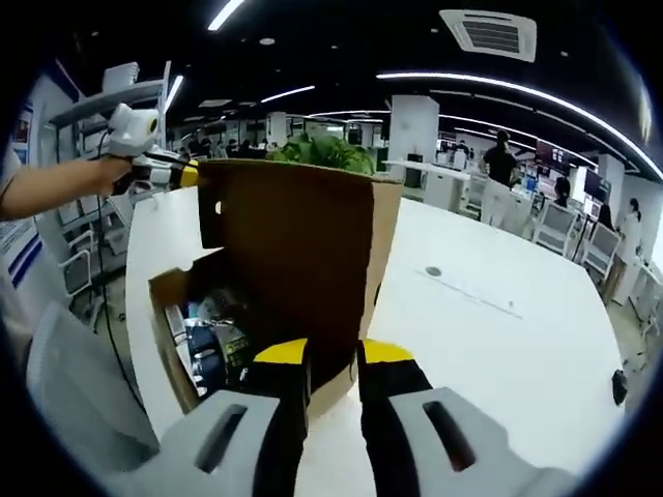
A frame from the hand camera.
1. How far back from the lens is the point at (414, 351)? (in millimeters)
281 millimeters
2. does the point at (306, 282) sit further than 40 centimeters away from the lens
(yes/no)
No
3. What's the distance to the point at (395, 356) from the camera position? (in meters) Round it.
0.08 meters
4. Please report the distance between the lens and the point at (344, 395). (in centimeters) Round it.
22 centimeters
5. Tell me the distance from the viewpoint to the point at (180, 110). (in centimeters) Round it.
421 centimeters
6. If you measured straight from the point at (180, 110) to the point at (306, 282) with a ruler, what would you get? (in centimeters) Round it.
705 centimeters
